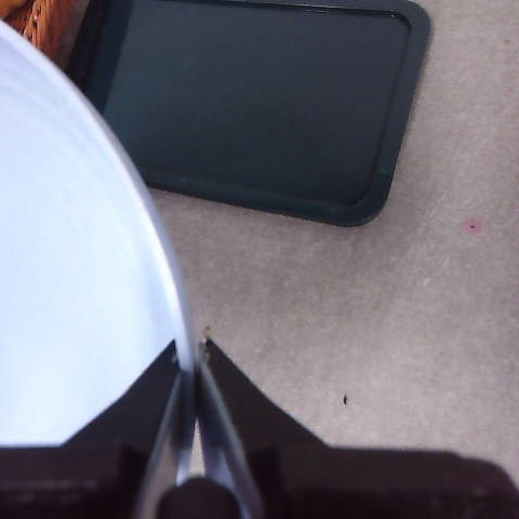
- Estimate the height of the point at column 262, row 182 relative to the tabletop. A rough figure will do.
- 0 cm
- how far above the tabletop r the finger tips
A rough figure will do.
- 21 cm
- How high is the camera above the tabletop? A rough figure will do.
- 33 cm
